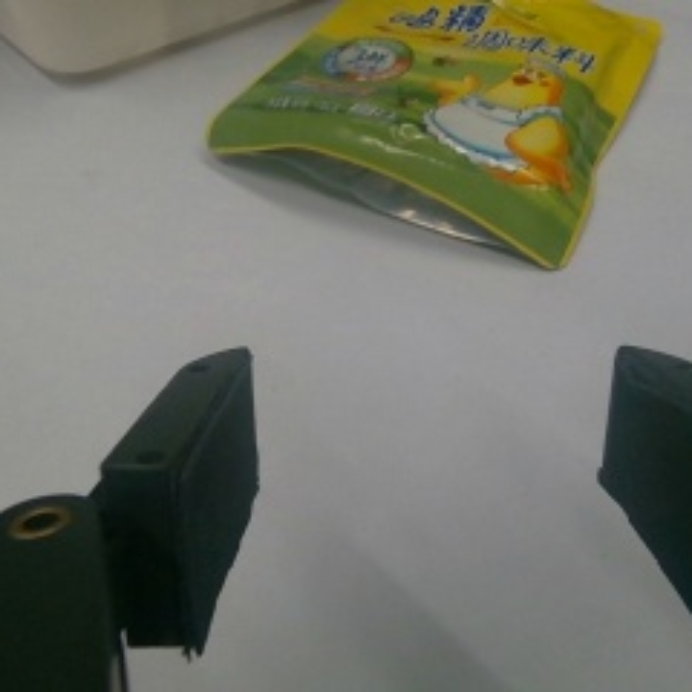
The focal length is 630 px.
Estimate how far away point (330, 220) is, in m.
0.227
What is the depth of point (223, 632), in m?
0.138
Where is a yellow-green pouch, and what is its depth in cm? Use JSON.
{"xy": [442, 108], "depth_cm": 23.4}
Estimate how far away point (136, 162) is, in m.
0.248
